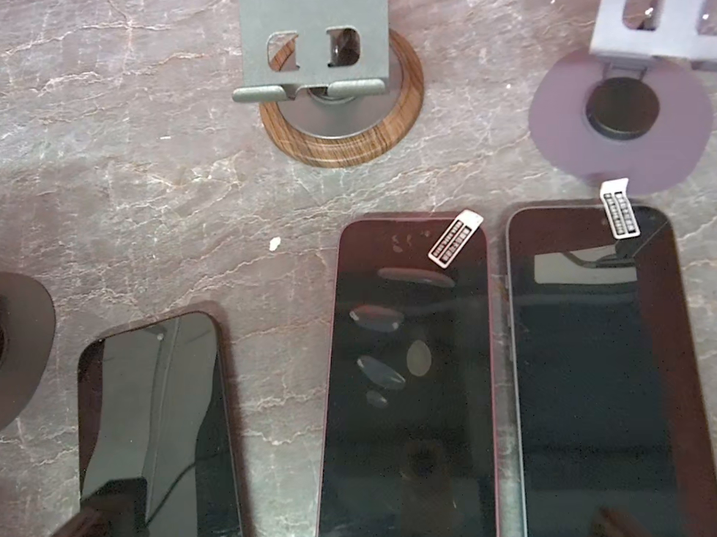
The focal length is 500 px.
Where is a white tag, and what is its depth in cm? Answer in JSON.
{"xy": [462, 227], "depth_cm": 23.1}
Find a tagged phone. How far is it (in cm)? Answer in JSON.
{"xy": [614, 426], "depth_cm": 19.5}
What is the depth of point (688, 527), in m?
0.18
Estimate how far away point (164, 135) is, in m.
0.29
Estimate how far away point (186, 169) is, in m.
0.28
